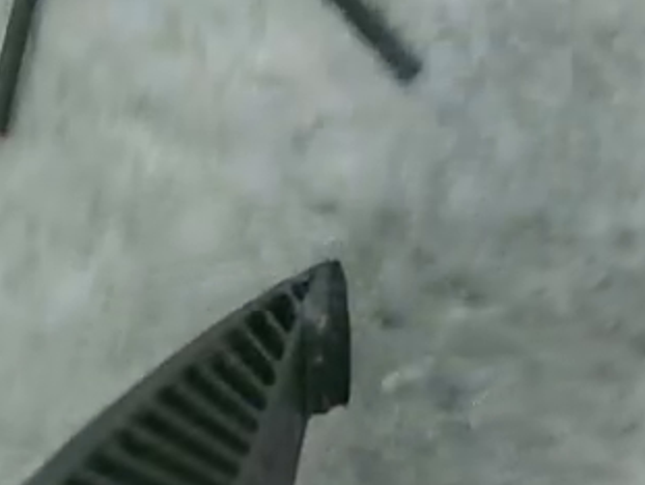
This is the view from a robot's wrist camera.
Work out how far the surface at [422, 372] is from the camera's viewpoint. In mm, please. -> 167 mm, roughly.
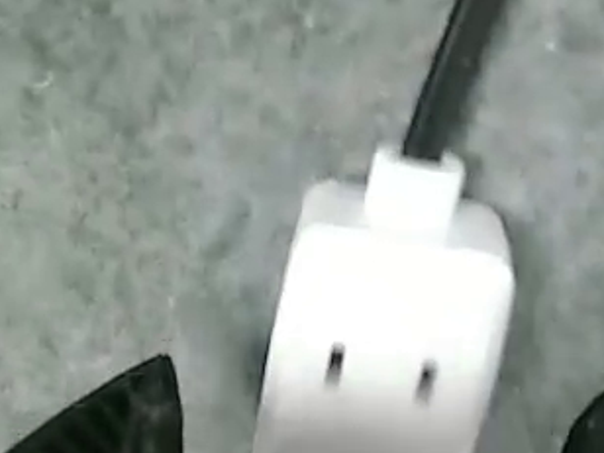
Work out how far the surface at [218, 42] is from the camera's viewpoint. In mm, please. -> 124 mm, roughly.
